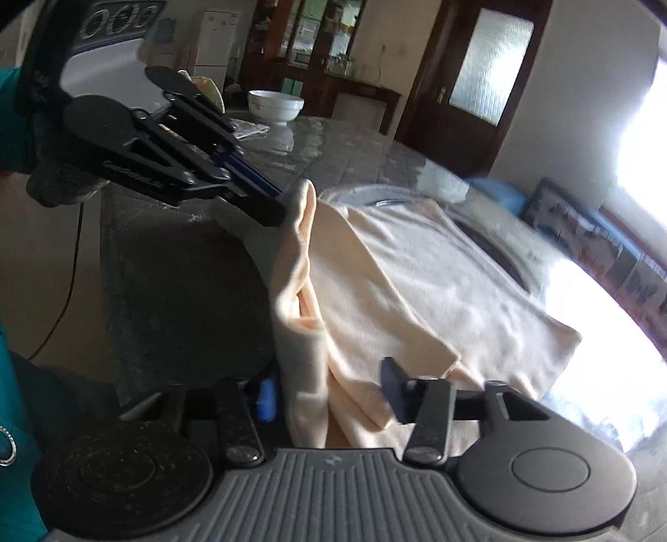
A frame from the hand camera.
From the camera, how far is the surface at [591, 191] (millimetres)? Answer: 1327 millimetres
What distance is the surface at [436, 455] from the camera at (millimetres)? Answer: 57 millimetres
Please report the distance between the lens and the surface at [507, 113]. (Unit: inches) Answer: 62.3 inches
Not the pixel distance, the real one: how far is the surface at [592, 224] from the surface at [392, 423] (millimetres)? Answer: 1899 millimetres
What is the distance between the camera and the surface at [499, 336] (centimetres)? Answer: 25.0 centimetres
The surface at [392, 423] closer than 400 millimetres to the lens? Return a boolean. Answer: true
